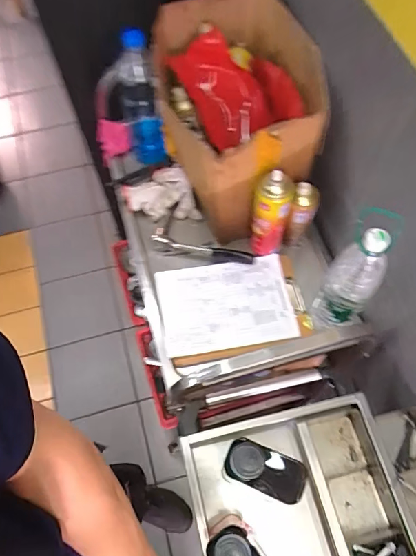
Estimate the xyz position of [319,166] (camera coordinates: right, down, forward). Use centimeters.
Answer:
(25.3, -24.7, 94.9)

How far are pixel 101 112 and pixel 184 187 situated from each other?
1.217 ft

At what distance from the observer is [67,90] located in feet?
7.093

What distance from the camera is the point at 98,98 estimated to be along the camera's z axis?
1.141 metres

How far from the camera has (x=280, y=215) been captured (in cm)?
83.8

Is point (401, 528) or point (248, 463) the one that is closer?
point (248, 463)

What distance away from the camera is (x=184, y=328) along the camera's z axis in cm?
89.0

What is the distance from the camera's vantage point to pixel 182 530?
127.6cm

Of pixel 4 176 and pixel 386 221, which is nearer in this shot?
pixel 386 221

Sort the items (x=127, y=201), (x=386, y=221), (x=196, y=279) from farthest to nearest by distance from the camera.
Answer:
(x=127, y=201)
(x=196, y=279)
(x=386, y=221)

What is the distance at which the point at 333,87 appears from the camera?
32.36 inches

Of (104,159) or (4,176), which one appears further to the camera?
(4,176)

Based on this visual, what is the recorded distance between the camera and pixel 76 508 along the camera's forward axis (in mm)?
390

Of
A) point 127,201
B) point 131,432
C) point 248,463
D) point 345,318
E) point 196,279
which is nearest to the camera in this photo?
point 248,463

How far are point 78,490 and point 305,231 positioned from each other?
794 mm

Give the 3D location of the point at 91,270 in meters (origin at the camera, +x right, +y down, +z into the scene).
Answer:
(-0.526, -0.031, 1.849)

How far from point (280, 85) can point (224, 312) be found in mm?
539

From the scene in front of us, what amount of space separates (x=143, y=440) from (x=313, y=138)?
120.2 cm

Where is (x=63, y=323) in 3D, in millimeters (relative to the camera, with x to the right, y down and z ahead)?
(-613, 197, 1712)

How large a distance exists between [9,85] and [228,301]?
230.3 centimetres

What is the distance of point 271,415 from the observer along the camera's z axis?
0.728 meters

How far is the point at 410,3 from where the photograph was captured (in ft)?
1.894

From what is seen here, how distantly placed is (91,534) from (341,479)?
0.470 m
